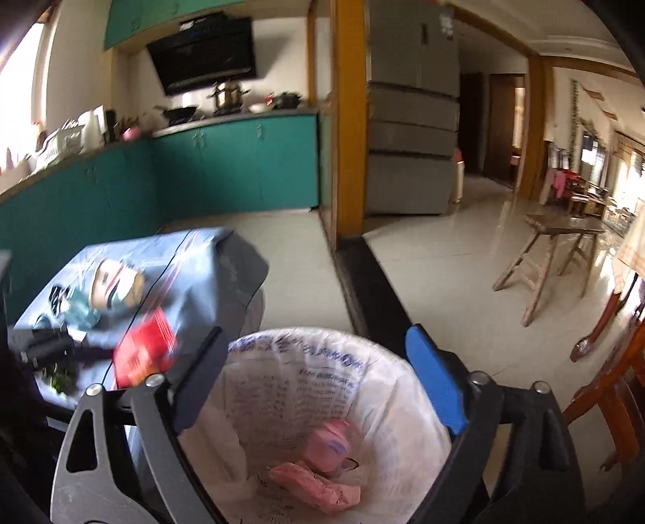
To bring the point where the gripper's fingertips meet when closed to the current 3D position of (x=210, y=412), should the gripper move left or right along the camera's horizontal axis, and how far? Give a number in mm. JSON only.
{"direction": "left", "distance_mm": 126}

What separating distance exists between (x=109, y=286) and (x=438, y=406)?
41.3 cm

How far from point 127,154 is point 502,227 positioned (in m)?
2.987

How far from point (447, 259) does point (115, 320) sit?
4.900ft

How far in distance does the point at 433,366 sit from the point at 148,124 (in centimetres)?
266.2

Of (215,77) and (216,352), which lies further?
(215,77)

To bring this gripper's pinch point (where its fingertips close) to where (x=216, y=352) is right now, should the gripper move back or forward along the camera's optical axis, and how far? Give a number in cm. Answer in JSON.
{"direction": "back", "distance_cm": 3.0}

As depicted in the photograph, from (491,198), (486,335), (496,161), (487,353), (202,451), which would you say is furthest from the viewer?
(496,161)

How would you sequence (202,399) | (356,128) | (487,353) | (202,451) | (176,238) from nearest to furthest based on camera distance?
(202,399) < (202,451) < (176,238) < (487,353) < (356,128)

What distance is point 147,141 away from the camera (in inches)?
53.59

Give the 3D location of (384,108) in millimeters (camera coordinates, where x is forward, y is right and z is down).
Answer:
(1388, 437, -1022)

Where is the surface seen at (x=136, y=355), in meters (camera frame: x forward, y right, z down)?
(0.148, -0.146, 0.075)

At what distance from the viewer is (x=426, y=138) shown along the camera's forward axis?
1518 mm

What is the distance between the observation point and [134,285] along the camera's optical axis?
0.286m

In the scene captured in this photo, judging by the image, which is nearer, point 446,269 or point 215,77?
point 446,269

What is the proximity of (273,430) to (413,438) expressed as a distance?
217mm

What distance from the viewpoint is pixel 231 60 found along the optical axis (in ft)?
4.747

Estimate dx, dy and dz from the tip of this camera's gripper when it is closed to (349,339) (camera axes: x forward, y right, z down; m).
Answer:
(0.155, 0.035, 0.057)

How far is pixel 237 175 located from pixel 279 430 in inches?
67.84

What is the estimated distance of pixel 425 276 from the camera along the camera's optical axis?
119.8 centimetres

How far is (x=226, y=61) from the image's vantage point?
144.3 cm

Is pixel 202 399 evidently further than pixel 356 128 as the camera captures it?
No

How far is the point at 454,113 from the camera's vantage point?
1.407m

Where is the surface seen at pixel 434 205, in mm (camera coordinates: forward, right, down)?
(1820, 930, -454)

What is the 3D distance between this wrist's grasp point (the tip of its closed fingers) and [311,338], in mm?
176

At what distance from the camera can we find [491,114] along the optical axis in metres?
3.039

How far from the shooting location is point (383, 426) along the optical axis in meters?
0.261
